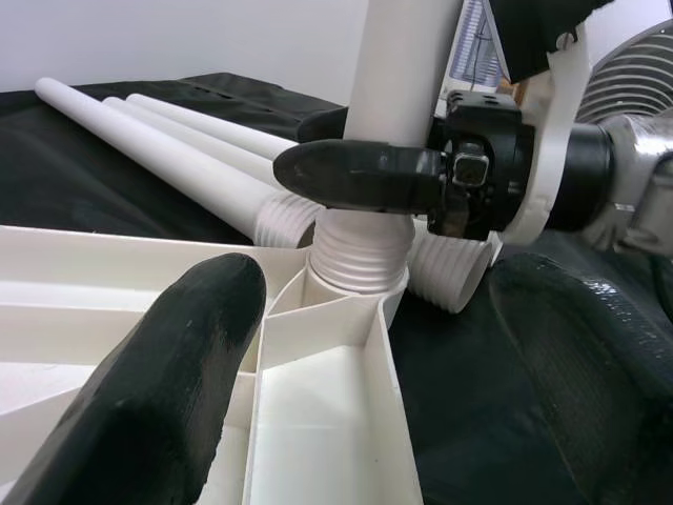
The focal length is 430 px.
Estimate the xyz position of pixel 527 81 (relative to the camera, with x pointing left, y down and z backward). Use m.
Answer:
(-0.067, -0.061, -0.154)

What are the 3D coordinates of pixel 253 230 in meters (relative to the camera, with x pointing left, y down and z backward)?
(0.052, -0.012, -0.253)

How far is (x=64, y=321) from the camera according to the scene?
0.182m

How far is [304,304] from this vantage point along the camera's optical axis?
21.8 cm

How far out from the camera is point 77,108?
40.4 cm

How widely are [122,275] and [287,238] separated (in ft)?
0.290

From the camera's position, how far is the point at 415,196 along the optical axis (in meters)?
0.165

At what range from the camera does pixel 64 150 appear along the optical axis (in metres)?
0.356

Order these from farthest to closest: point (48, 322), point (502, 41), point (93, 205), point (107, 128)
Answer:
point (107, 128)
point (93, 205)
point (48, 322)
point (502, 41)

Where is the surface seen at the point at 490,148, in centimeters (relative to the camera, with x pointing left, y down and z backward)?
(-5.5, -3.8, -15.7)

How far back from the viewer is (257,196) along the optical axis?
26.8cm

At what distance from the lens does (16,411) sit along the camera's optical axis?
0.447ft

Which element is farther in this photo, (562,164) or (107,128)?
(107,128)

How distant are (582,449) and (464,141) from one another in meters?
0.117

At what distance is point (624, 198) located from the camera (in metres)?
0.161

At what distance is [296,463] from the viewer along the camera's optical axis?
6.11 inches

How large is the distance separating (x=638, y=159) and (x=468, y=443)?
4.92 inches

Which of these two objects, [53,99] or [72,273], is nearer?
[72,273]

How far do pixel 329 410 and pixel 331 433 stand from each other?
1.1 cm

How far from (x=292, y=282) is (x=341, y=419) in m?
0.068

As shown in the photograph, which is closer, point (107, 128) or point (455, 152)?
point (455, 152)

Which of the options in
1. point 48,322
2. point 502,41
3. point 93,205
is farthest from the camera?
point 93,205

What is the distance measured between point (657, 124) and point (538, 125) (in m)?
0.048
